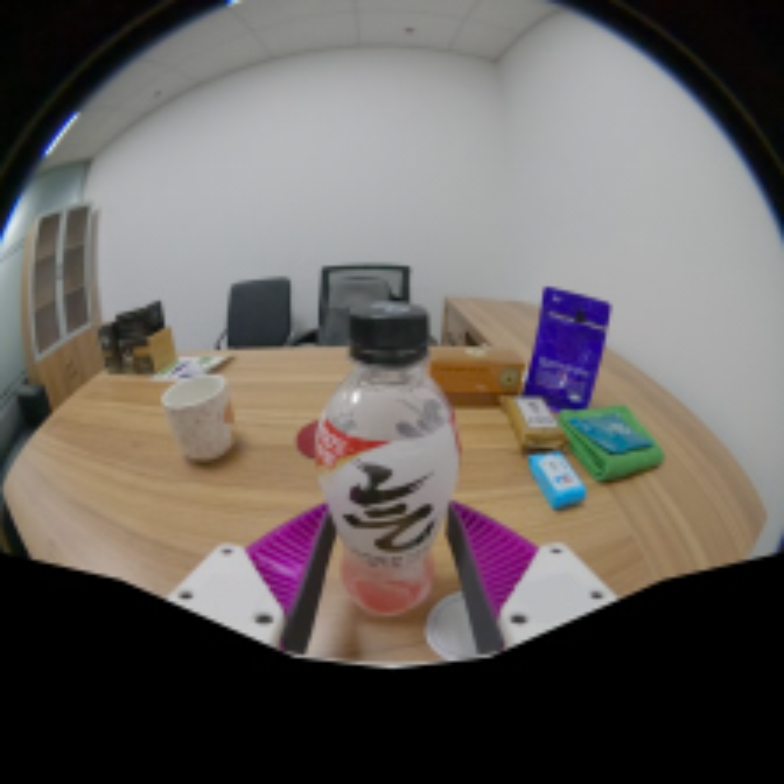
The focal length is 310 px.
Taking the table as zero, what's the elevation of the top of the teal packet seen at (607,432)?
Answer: 3.3 centimetres
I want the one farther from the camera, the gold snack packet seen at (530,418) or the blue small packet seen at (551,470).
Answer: The gold snack packet
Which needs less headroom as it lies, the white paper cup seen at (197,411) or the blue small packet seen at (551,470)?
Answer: The blue small packet
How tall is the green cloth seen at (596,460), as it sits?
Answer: 2.8 centimetres
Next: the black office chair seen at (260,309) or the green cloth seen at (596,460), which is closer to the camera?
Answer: The green cloth
